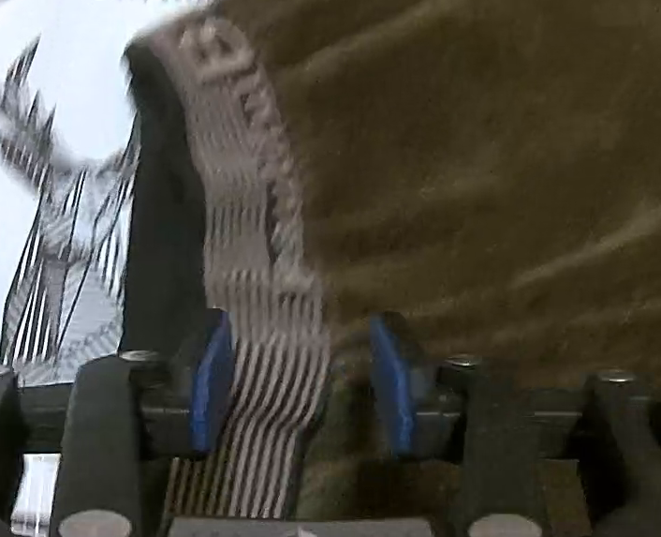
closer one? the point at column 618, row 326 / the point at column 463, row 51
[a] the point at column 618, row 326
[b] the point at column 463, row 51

a

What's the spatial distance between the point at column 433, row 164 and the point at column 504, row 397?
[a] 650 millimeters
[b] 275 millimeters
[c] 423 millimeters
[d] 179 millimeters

d

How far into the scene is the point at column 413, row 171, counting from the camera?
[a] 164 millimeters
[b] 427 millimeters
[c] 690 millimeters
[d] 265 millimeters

d

